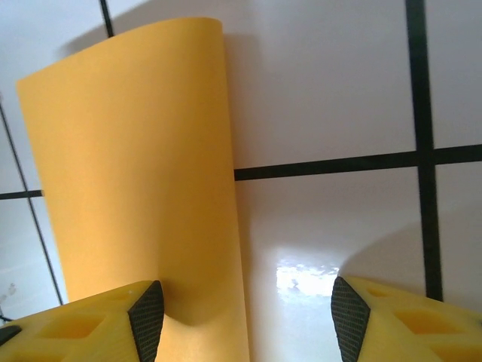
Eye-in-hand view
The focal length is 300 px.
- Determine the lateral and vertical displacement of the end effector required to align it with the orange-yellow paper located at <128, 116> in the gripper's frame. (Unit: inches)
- The sideways and vertical offset from the gripper's axis to the orange-yellow paper located at <128, 116> is 1.5 in to the left and 1.9 in up.
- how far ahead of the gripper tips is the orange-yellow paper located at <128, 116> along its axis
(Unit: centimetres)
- 2.7 cm in the pointing direction.
